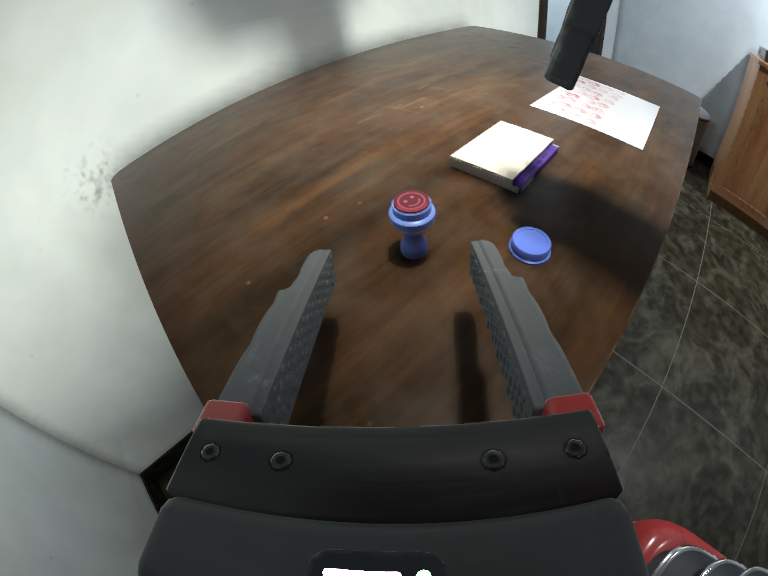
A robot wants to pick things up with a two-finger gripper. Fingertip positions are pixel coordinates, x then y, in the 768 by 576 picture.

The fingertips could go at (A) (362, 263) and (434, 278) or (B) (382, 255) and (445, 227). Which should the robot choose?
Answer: B

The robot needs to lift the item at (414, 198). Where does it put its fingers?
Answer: [[363, 240], [464, 238]]

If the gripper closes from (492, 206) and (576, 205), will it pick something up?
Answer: No

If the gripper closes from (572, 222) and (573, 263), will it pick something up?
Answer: No

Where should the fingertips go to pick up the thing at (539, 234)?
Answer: [[495, 238], [564, 259]]

